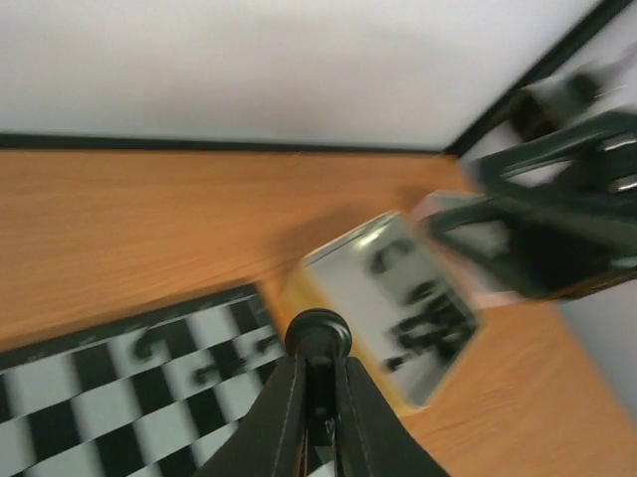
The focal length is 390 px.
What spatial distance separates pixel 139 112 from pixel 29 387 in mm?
299

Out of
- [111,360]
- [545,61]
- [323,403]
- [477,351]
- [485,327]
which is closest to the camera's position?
[323,403]

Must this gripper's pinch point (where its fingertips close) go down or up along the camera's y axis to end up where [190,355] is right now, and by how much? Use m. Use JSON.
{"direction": "down", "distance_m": 0.060}

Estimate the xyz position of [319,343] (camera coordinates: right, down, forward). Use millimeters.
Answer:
(1, 26, 99)

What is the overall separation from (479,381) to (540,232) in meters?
0.334

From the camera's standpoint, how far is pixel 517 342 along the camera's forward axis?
1.846 ft

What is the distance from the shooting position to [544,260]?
216 millimetres

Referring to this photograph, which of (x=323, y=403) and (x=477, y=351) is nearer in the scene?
(x=323, y=403)

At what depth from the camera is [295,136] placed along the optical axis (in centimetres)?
58.8

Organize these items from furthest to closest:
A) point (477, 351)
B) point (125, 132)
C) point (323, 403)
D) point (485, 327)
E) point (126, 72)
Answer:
point (485, 327)
point (477, 351)
point (125, 132)
point (126, 72)
point (323, 403)

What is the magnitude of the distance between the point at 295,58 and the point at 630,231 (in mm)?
399

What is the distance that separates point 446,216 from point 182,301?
9.58 inches

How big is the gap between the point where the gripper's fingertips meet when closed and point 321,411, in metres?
0.015

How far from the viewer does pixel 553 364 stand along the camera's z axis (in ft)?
1.893

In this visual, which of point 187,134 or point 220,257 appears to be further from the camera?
point 187,134

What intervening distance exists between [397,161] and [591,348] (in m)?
0.479

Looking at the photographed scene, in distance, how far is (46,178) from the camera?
14.00 inches

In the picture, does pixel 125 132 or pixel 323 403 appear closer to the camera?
pixel 323 403

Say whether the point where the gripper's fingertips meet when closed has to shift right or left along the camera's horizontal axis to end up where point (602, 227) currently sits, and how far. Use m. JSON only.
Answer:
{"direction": "right", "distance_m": 0.118}

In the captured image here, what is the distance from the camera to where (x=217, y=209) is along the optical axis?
431 millimetres

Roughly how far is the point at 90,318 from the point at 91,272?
0.041 m

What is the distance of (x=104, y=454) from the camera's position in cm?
25.6

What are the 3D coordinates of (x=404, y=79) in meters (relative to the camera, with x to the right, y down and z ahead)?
(0.133, -0.240, 0.579)

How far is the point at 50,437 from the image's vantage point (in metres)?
0.248

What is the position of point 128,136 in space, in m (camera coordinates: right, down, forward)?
(-0.217, -0.120, 0.451)

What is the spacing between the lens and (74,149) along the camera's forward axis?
0.388 metres

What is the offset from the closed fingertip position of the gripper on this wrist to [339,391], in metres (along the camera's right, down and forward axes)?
(0.003, -0.006, -0.020)
